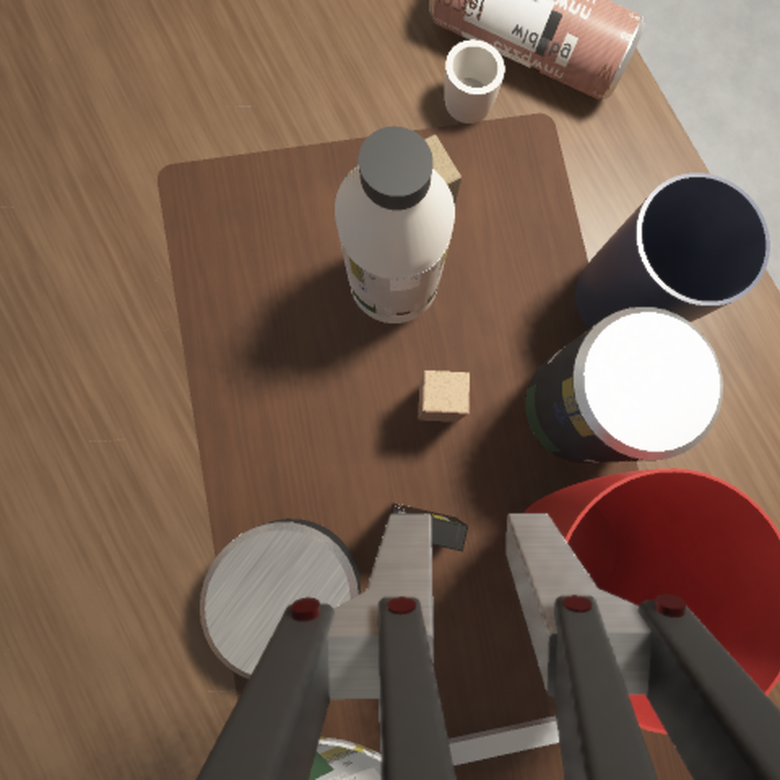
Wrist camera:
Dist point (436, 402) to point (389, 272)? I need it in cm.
Approx. 8 centimetres
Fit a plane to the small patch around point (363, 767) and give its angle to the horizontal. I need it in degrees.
Approx. 39°
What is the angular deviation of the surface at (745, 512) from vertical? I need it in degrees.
Approx. 2°
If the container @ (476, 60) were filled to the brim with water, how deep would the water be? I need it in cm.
Approx. 3 centimetres
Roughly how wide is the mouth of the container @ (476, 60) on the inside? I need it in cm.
Approx. 3 centimetres
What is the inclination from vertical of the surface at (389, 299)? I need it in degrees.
Approx. 0°
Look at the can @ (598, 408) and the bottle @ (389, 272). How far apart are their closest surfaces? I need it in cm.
Approx. 8 centimetres
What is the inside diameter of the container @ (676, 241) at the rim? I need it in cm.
Approx. 7 centimetres
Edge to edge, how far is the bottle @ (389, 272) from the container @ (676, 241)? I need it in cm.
Approx. 9 centimetres
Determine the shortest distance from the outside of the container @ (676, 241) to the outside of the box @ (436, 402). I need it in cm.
Approx. 9 centimetres
